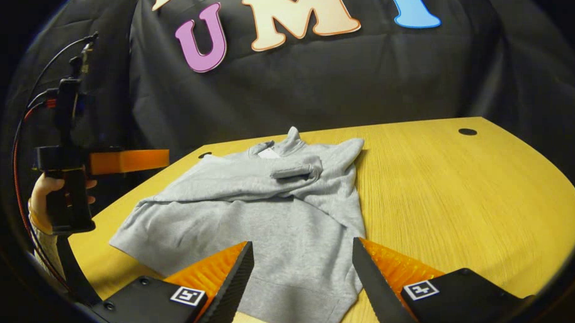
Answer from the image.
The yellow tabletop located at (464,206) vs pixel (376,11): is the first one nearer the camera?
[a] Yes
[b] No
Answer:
[a]
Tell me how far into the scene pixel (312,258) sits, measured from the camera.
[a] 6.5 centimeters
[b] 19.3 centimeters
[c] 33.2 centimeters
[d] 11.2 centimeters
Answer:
[b]
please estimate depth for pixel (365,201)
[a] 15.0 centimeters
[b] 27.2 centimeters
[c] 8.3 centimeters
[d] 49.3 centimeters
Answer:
[b]
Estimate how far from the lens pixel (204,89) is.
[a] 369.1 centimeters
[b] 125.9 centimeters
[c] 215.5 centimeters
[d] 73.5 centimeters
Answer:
[d]
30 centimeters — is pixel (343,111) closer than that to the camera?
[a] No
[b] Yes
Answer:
[a]
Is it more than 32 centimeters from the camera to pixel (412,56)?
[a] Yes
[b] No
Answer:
[a]
